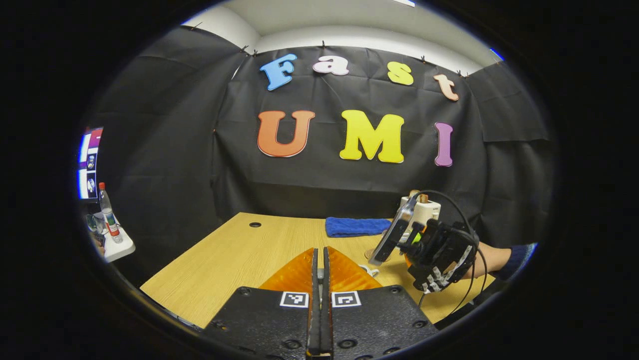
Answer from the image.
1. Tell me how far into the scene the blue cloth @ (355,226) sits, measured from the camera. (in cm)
About 63.1 cm
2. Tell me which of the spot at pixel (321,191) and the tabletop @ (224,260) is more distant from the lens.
The spot at pixel (321,191)
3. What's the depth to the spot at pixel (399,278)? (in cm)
About 31.4 cm
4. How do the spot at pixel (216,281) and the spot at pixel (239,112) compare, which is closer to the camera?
The spot at pixel (216,281)
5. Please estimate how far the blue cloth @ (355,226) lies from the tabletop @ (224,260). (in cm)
About 50.9 cm
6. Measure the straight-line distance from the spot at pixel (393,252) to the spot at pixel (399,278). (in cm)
About 15.3 cm
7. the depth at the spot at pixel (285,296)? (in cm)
About 6.2 cm
